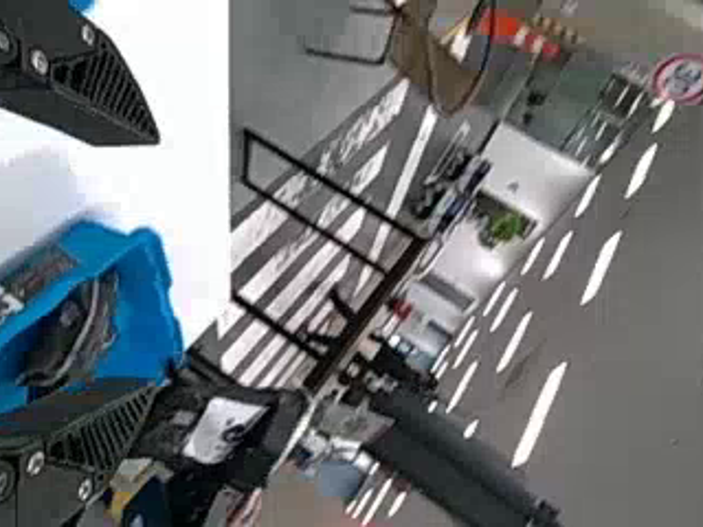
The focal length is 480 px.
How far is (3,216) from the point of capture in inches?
14.69

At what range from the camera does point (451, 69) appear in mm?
2097

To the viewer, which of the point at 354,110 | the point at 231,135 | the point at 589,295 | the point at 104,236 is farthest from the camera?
the point at 589,295

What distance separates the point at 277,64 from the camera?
6.734ft

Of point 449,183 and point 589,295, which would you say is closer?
point 589,295

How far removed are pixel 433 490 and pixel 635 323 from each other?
335.3 centimetres

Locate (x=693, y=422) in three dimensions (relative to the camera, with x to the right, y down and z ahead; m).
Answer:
(2.052, 0.962, 2.967)

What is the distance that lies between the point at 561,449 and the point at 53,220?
4647 millimetres

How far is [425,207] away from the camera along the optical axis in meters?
8.896

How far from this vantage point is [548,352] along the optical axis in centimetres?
602.7

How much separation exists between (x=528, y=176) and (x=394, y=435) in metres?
8.843

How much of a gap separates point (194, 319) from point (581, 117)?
34.626 ft

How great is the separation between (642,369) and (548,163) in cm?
676.0

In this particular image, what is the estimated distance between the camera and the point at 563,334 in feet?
19.507

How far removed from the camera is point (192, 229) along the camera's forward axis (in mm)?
654

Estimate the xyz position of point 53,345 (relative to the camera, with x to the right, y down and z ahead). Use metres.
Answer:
(-0.295, 0.082, 0.452)

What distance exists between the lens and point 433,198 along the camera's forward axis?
29.324ft

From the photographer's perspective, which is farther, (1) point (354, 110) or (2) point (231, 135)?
(1) point (354, 110)

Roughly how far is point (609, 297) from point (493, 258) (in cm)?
435.4

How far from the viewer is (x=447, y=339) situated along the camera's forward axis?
9.900 meters

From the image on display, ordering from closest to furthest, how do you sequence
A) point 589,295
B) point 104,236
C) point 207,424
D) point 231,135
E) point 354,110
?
1. point 207,424
2. point 104,236
3. point 231,135
4. point 354,110
5. point 589,295

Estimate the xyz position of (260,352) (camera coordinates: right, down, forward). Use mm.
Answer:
(-938, 913, 4829)
